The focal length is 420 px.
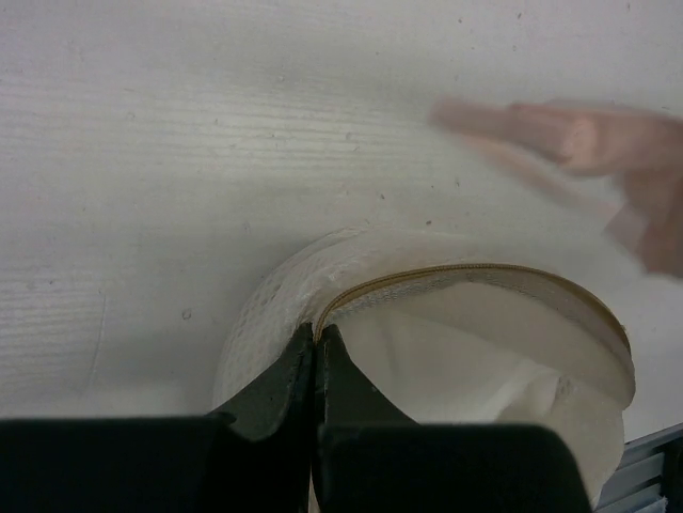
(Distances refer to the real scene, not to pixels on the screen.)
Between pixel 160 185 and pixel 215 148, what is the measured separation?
28 millimetres

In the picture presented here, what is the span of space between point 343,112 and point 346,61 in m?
0.024

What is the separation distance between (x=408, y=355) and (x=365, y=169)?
94 millimetres

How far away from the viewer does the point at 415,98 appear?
219 mm

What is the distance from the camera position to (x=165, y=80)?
6.65 inches

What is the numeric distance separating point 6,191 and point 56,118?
33 mm

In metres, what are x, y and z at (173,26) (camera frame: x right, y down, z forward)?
(-0.071, -0.095, 0.168)

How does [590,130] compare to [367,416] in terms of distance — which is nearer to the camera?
[367,416]

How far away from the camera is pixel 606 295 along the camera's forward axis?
30.9 cm

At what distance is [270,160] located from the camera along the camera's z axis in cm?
19.1

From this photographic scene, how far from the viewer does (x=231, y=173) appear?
185 mm

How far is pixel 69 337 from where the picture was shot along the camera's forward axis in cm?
16.6

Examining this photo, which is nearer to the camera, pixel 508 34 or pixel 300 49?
pixel 300 49

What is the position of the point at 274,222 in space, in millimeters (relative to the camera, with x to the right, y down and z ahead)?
(-35, -17, 196)

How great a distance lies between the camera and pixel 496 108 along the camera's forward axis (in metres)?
0.242

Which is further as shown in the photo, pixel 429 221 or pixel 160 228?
pixel 429 221

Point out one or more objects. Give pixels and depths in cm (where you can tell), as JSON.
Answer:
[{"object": "bra", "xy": [448, 331], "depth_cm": 18.7}, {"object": "mesh wall", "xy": [272, 305]}]

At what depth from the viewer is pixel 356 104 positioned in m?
0.205
